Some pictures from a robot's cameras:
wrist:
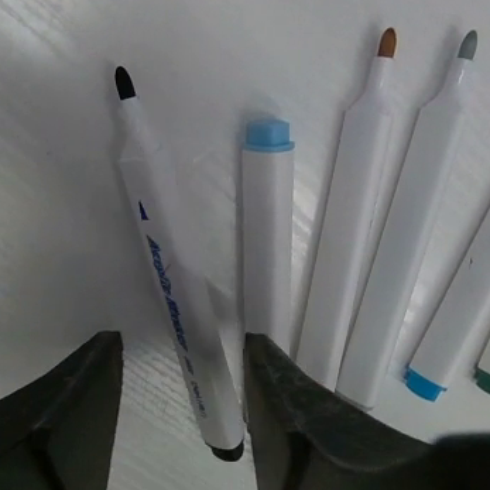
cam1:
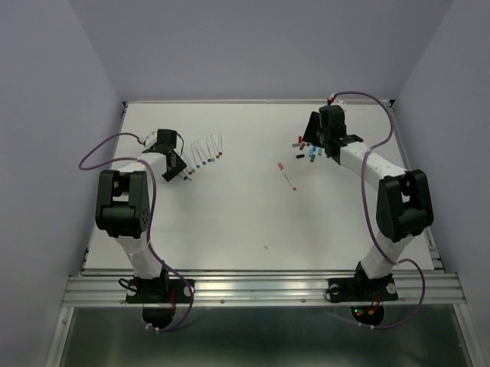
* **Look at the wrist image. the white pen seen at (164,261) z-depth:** 142 mm.
